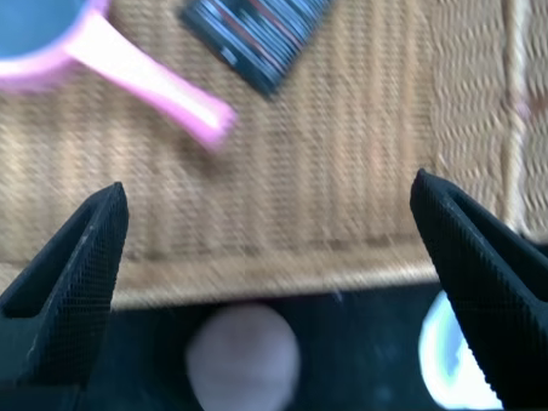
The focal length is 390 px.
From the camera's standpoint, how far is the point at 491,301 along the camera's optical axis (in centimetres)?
8.8

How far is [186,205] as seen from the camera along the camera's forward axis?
236 mm

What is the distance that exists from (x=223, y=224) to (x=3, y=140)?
13.2 cm

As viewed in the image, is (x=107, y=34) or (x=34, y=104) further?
(x=34, y=104)

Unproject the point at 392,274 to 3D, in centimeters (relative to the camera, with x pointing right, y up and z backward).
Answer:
(6.4, -3.8, -22.1)

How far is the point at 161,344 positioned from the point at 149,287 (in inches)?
3.31

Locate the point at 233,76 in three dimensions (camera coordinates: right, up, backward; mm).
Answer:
(-26, 81, -245)

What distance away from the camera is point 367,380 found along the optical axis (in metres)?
0.30

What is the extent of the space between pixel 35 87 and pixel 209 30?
0.10 meters

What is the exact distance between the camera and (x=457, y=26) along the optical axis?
28.4 centimetres

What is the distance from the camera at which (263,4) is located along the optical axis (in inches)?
8.85

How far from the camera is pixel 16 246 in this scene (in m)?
0.20

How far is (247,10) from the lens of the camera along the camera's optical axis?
0.23m

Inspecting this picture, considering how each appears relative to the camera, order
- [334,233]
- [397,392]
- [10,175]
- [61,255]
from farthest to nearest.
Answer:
[397,392] > [334,233] > [10,175] > [61,255]

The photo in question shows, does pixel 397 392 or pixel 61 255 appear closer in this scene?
pixel 61 255

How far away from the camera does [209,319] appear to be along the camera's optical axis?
24.2cm

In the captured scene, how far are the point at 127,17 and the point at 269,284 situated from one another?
171 millimetres

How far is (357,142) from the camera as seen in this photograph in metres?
0.28

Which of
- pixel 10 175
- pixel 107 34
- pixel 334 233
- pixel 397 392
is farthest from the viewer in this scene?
pixel 397 392

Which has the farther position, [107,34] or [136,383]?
[136,383]

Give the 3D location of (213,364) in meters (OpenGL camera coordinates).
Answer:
(-0.036, -0.094, -0.229)

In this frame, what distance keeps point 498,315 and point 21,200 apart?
0.22 meters

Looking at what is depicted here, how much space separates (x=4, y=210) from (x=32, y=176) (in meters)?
0.02
